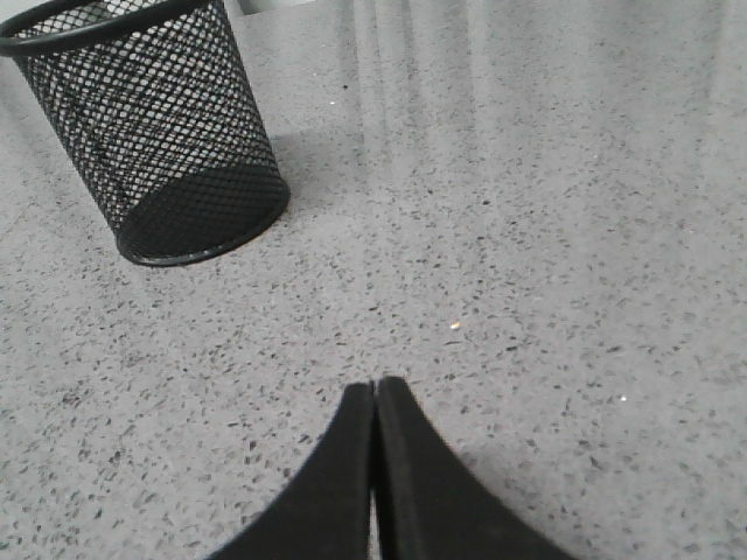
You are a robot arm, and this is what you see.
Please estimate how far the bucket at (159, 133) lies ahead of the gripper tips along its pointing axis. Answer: Approximately 12.6 cm
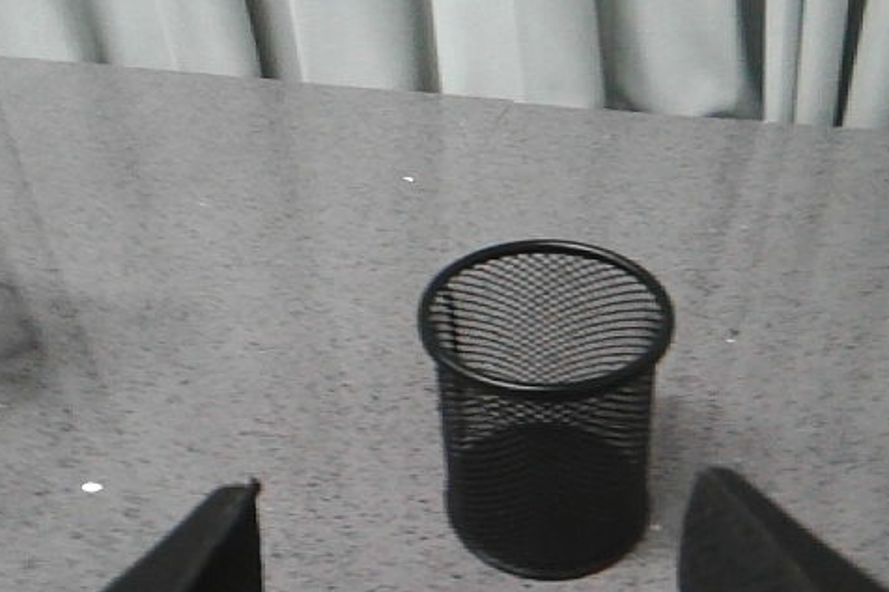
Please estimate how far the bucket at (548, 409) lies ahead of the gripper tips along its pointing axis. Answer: Approximately 16.6 cm
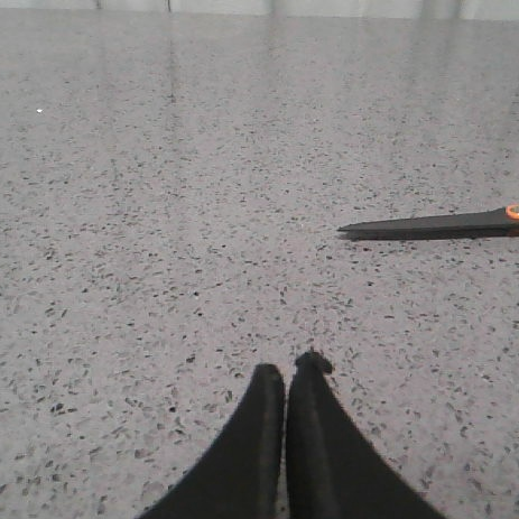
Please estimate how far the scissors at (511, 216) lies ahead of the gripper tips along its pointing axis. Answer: Approximately 13.4 cm
